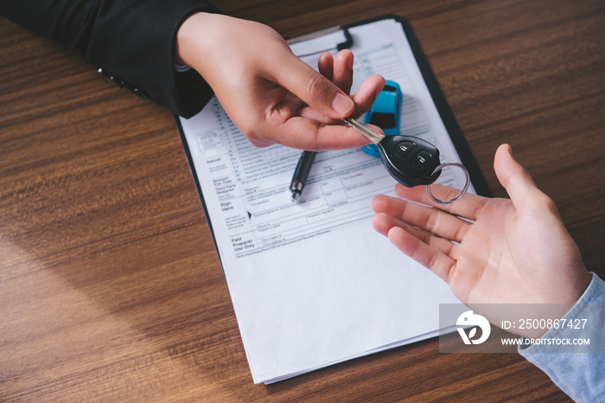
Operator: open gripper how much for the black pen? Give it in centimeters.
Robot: 1.1
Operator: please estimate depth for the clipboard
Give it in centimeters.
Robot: 43.9
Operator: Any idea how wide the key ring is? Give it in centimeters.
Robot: 2.8
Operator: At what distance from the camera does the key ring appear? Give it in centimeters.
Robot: 43.1
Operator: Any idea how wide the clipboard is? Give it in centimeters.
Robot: 22.0
